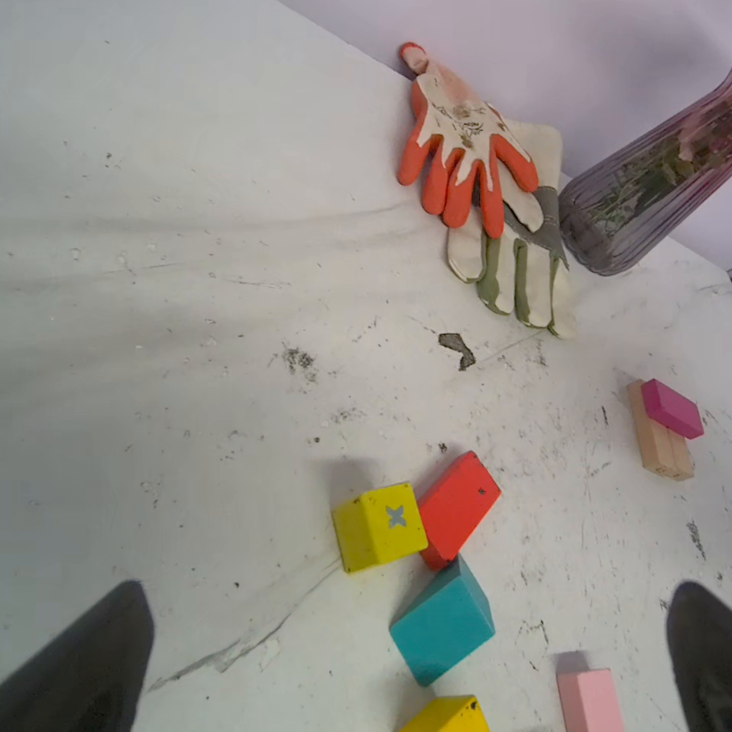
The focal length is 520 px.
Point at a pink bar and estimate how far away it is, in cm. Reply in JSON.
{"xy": [588, 691], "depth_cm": 27.3}
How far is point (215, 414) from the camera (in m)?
0.242
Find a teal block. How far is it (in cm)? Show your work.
Location: (445, 624)
Opposite edges: (401, 653), (482, 591)
Span in pixels = √((482 − 401)² + (653 − 591)²) = 102 px
Actual span ≈ 4.6 cm
Depth = focal length × actual span / span in pixels = 520 × 4.6 / 102 = 23.5 cm
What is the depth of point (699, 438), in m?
0.502
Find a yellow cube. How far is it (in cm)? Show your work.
Location: (379, 523)
Opposite edges: (338, 538), (419, 515)
Span in pixels = √((419 − 338)² + (538 − 515)²) = 84 px
Actual span ≈ 3.9 cm
Depth = focal length × actual span / span in pixels = 520 × 3.9 / 84 = 24.1 cm
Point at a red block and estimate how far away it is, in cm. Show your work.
Location: (461, 497)
Opposite edges: (429, 490), (473, 530)
Span in pixels = √((473 − 429)² + (530 − 490)²) = 59 px
Actual span ≈ 3.2 cm
Depth = focal length × actual span / span in pixels = 520 × 3.2 / 59 = 28.2 cm
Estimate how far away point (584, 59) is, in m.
0.524
